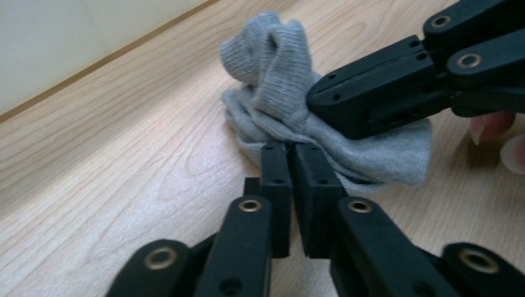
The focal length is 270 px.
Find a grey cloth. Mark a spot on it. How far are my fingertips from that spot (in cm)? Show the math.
Where the fingertips would meet: at (285, 166), depth ≈ 11.4 cm
Grey cloth: at (265, 55), depth ≈ 8.6 cm
Forward = object depth − fingertip depth = 8.6 − 11.4 = -2.8 cm
Right of the fingertips ≈ -0.9 cm
Down from the fingertips ≈ -3.8 cm
Total distance = √(forward² + right² + down²) = √((-2.8)² + (-0.9)² + (-3.8)²) = 4.8 cm
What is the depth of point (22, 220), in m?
0.099
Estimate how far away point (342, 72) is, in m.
0.088
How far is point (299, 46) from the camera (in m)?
0.082
